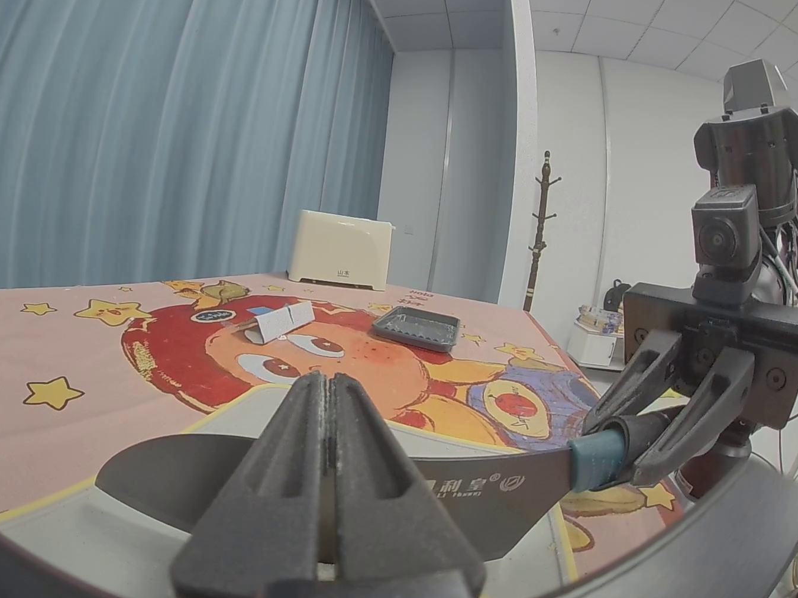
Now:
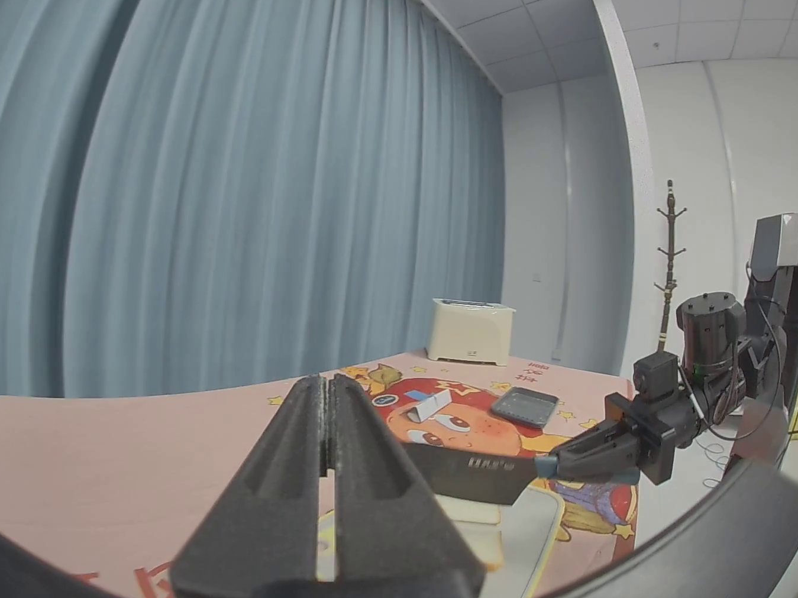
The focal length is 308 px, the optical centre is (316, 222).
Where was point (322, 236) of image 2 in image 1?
[175, 148]
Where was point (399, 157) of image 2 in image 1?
[277, 77]
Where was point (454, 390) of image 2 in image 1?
[320, 308]
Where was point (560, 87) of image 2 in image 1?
[453, 55]
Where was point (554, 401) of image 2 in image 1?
[453, 323]
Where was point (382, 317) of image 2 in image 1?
[245, 253]
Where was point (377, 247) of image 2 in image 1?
[242, 171]
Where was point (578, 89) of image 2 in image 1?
[471, 59]
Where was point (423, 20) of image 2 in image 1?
out of view
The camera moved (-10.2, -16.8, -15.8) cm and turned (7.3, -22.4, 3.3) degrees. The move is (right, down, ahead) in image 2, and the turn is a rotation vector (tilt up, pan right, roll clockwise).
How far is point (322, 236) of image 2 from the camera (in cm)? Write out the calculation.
Match in image 1: (175, 148)
Lens distortion: too large to triangulate
Depth ~ 131.3 cm
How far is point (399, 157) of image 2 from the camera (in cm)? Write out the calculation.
Match in image 1: (277, 77)
Lens distortion: too large to triangulate
Depth ~ 159.3 cm
